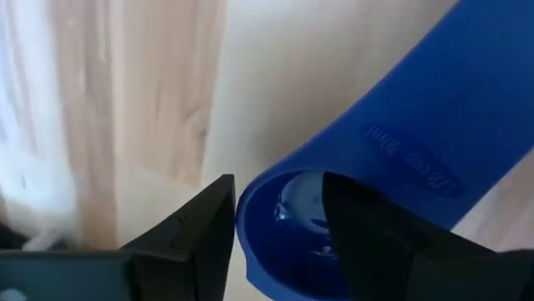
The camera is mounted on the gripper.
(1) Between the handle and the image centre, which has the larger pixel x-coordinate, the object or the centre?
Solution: The object.
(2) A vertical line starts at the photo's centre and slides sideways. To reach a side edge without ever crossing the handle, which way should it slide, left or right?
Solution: Left.
